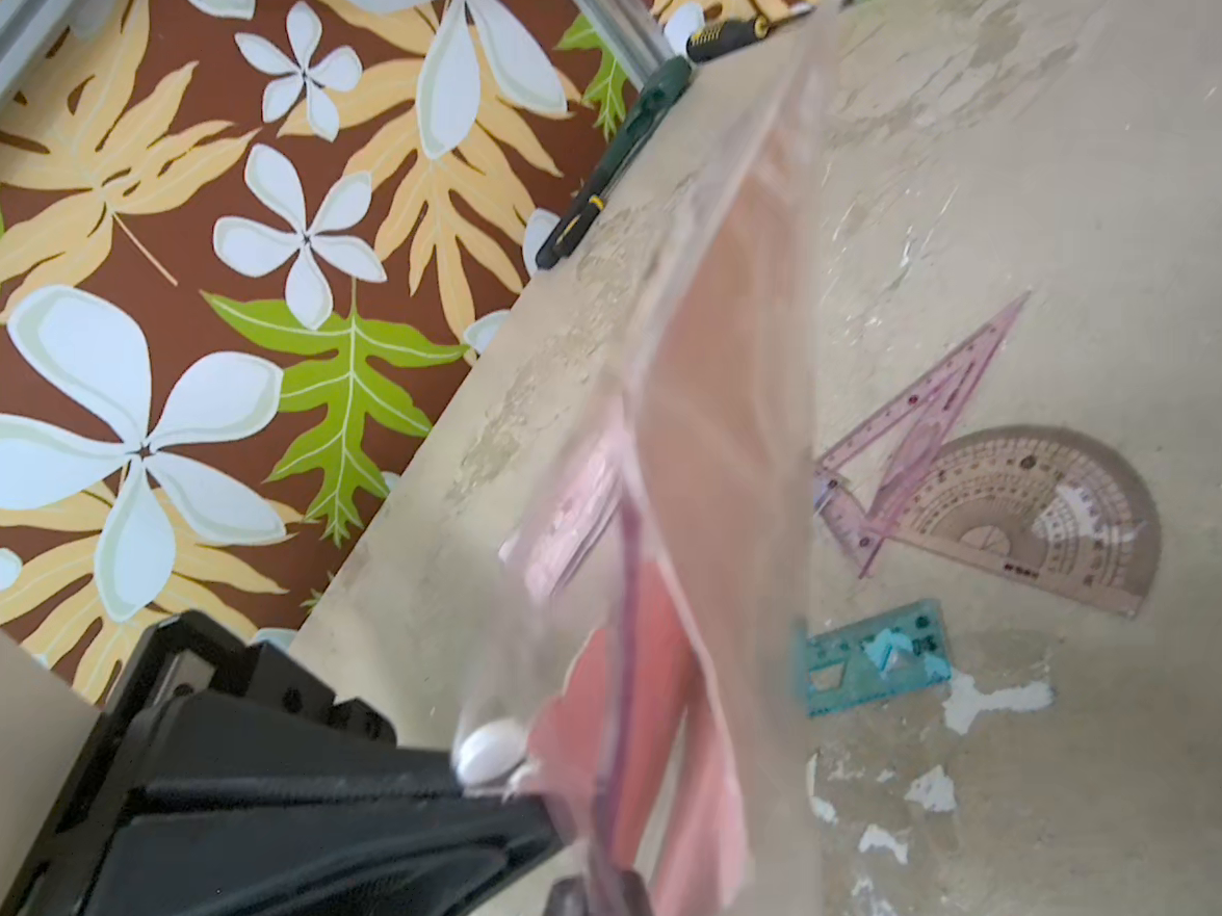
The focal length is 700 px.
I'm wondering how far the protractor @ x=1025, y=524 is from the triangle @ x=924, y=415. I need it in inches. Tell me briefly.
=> approx 2.6 inches
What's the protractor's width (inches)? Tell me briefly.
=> About 2.2 inches.
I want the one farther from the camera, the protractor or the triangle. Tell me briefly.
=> the triangle
